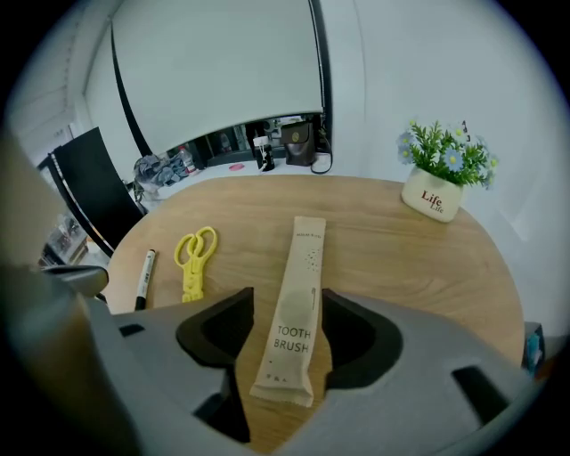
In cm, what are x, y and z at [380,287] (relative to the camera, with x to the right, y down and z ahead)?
(10.7, 7.2, 12.7)

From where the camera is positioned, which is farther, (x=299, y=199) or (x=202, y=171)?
(x=202, y=171)

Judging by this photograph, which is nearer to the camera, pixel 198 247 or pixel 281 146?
pixel 198 247

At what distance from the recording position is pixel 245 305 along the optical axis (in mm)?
79

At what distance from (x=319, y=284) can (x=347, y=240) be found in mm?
83

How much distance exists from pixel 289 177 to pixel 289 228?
0.669 ft

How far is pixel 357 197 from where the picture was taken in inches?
10.23

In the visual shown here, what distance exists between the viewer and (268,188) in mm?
335

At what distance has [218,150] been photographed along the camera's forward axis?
99.9cm

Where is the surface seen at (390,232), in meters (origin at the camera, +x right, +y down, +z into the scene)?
(0.163, 0.014, 0.181)

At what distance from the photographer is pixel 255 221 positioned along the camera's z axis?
0.24 m

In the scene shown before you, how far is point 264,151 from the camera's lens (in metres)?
0.56

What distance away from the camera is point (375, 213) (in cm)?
21.8

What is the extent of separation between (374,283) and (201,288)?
0.690 ft

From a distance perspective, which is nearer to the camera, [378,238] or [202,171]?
[378,238]

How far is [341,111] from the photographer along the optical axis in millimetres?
324

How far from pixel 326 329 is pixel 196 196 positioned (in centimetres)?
45.7

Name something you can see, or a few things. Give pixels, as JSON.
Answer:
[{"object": "packet", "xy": [291, 307]}, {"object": "small potted plant", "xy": [440, 175]}]
